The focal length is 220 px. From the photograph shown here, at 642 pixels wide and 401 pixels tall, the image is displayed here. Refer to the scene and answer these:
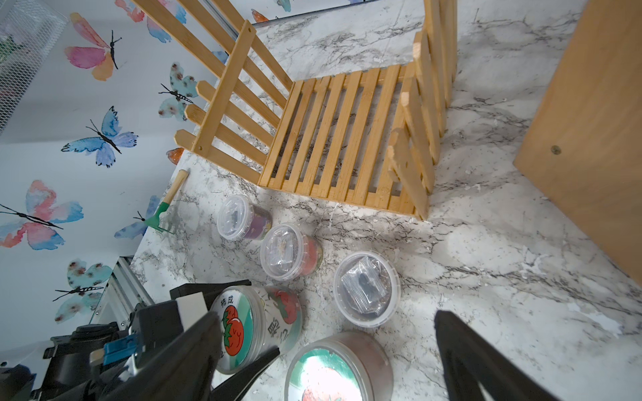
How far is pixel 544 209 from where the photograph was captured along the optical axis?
227 millimetres

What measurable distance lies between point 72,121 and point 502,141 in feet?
2.704

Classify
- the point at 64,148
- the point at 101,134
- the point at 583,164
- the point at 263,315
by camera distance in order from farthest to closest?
the point at 101,134, the point at 64,148, the point at 263,315, the point at 583,164

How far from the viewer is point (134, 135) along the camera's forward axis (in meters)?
0.599

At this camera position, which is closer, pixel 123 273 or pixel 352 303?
pixel 352 303

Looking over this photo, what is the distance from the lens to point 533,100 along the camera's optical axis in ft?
0.850

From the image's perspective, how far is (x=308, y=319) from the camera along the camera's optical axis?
31.6 cm

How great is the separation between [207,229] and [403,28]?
516mm

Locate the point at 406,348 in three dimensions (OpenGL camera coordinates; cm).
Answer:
(9.3, -15.5, -25.1)

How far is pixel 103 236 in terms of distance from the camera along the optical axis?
598 millimetres

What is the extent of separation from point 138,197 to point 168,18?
1.771 ft

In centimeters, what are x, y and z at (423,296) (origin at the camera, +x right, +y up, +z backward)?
(11.5, -10.4, -25.6)

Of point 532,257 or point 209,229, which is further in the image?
point 209,229

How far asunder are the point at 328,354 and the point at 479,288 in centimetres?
16.7

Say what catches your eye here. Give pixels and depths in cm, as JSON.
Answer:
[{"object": "tilted jar", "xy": [255, 322], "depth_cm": 22.8}]

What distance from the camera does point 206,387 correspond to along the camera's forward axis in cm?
8.7

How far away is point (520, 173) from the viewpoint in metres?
0.245

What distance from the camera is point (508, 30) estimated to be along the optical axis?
295mm
